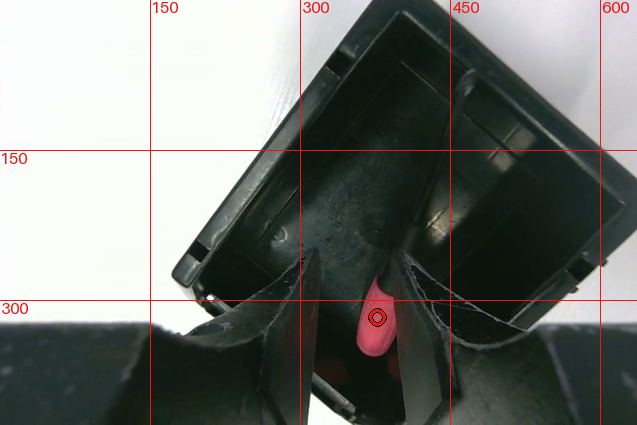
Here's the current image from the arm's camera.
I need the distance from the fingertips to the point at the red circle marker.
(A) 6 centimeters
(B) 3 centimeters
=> A
